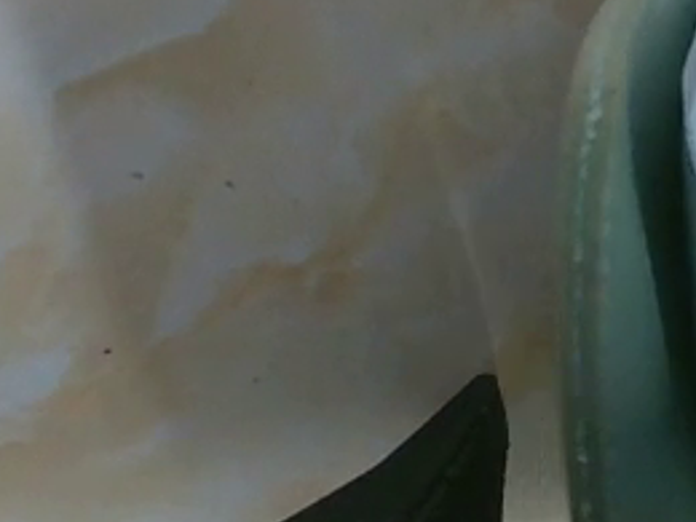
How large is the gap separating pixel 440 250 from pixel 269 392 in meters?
0.026

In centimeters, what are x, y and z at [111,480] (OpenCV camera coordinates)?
(-2.5, 2.4, 13.9)

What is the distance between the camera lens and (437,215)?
0.467 feet

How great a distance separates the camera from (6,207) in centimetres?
12.6

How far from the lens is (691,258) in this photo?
5.18 inches

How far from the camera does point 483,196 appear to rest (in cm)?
14.4

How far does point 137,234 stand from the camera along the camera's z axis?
13.1 cm

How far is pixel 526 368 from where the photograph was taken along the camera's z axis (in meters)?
0.154

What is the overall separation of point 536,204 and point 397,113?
2.3 centimetres

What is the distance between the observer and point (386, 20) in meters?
0.132

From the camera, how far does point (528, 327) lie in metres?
0.152

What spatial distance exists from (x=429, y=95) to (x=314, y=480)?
4.9 cm

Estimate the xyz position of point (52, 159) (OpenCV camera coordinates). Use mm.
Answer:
(-28, -10, 126)

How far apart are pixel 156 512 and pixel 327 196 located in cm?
4.1

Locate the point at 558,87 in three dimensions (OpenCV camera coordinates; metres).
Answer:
(0.026, -0.022, 0.142)

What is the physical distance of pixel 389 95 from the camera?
135 millimetres

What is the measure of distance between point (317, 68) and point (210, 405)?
0.040 m
